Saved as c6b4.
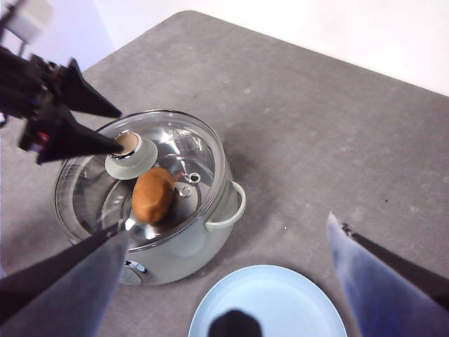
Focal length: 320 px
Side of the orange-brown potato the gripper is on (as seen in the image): right
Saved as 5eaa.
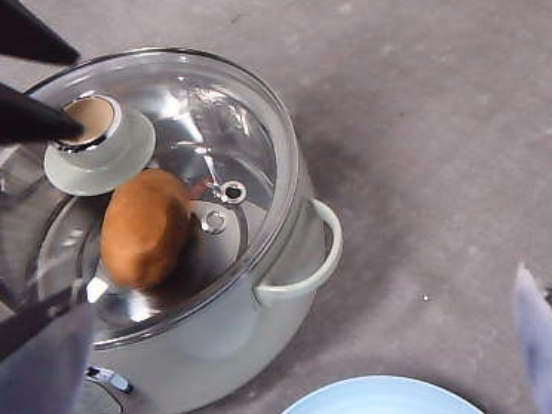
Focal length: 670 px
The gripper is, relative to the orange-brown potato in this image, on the right.
